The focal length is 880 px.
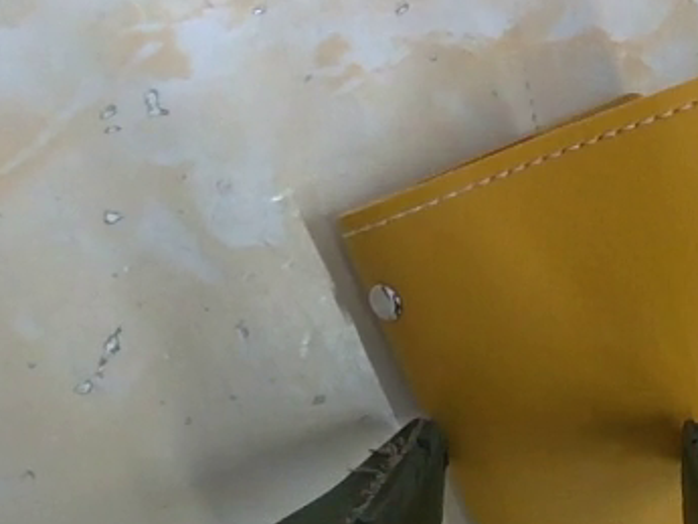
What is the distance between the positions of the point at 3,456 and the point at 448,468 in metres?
0.067

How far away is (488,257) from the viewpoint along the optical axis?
14.2 centimetres

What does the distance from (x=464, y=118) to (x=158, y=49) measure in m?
0.053

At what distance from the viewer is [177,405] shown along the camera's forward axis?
14.7 cm

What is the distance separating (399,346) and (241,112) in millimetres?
46

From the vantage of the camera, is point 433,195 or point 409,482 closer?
point 409,482

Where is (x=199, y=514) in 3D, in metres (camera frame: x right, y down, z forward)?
(-0.023, 0.041, 0.147)

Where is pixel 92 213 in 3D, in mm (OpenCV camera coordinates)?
(-37, -7, 146)

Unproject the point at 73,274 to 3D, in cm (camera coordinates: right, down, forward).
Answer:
(-4.0, 0.2, 14.4)

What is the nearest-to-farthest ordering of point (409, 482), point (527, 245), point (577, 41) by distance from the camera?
1. point (409, 482)
2. point (527, 245)
3. point (577, 41)

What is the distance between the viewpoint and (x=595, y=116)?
13.4 cm

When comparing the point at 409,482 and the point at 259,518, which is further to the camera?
the point at 259,518

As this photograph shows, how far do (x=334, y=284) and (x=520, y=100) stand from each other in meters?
0.052

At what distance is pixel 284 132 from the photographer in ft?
0.509

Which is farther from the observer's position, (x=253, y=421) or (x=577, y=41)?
(x=577, y=41)

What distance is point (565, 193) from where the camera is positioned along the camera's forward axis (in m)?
0.137

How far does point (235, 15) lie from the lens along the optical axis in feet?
0.506

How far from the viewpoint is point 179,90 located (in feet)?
0.494

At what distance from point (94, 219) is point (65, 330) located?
0.017 m

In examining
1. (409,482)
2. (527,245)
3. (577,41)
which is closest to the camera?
(409,482)

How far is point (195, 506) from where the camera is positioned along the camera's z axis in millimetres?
147

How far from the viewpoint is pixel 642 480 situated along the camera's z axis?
143mm

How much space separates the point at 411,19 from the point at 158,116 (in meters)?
0.048
